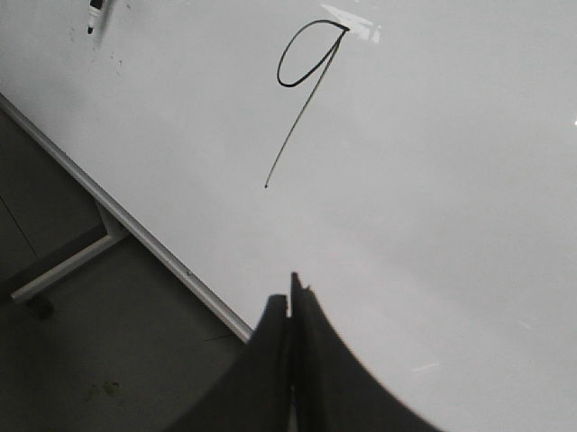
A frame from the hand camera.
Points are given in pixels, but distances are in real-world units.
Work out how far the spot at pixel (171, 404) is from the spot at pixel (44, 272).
Best guess: 50.8 cm.
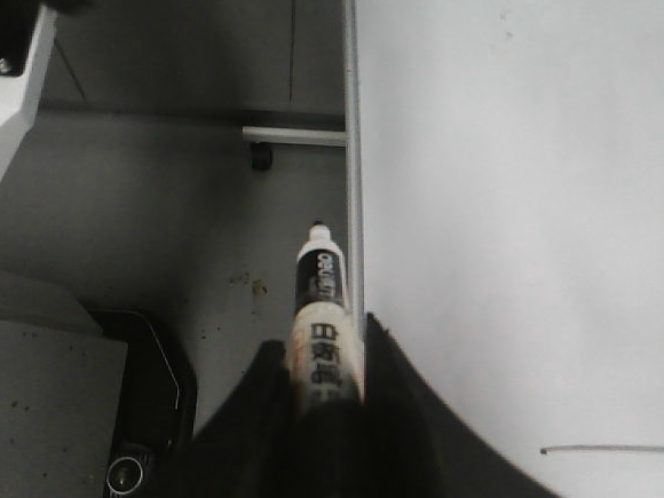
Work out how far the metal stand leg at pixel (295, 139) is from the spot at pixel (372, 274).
Best guess: 84.9 cm.
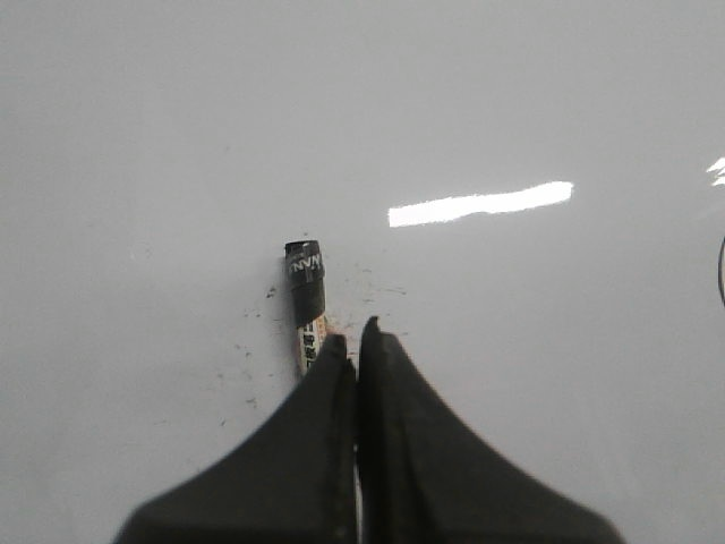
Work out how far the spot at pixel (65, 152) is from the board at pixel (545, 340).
Best guess: 30.7 cm.
